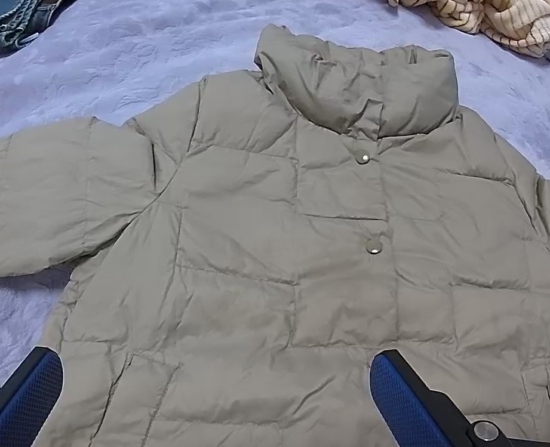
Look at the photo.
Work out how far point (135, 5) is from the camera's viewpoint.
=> Its depth is about 468 mm.
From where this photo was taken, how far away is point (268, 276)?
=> About 278 mm from the camera.
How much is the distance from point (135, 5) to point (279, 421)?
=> They're about 576 mm apart.
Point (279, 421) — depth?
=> About 222 mm.
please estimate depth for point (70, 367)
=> It's 225 mm away.
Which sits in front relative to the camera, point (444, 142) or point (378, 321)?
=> I'd say point (378, 321).
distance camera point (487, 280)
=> 286 mm.
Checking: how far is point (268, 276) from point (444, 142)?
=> Looks like 239 mm.
